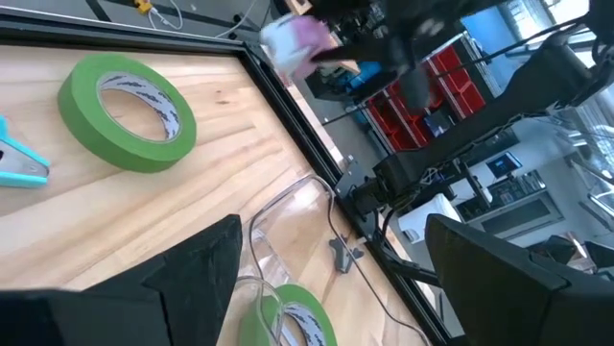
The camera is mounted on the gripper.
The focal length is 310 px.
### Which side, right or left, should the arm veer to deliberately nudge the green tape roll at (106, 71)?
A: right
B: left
B

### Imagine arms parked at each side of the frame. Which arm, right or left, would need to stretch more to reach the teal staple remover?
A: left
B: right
B

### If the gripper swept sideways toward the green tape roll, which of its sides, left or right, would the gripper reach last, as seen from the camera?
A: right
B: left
B

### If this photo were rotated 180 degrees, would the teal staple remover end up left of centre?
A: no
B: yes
A

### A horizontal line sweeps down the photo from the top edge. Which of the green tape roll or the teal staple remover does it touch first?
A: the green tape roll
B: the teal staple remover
A

